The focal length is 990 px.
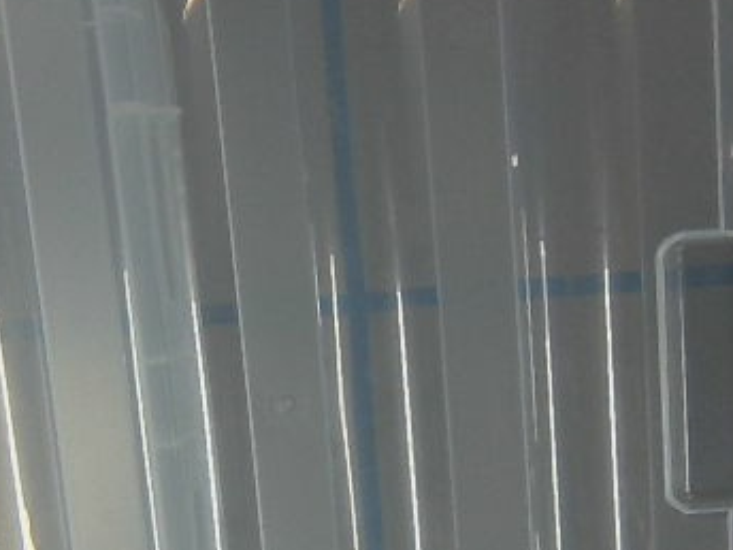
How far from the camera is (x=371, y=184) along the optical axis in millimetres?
480

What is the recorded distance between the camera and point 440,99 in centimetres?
47.7

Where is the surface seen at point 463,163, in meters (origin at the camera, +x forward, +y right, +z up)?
(0.478, 0.046, 0.053)

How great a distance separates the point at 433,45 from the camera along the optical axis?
1.559 ft

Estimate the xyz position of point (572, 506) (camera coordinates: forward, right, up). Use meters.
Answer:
(0.487, 0.103, -0.116)

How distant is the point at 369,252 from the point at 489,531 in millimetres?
152

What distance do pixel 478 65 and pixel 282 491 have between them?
0.228 metres

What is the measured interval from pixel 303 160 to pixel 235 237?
49mm

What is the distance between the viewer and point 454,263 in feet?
1.579

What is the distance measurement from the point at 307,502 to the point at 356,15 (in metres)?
0.236

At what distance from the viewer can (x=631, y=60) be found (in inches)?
18.60

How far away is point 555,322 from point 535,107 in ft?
0.338

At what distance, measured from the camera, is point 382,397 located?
486 mm

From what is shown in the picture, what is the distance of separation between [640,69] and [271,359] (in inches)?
8.78

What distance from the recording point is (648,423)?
1.584 feet

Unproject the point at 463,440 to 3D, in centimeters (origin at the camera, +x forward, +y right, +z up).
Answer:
(48.6, 4.8, -8.2)

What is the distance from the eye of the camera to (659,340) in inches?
18.90

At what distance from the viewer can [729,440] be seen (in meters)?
0.482
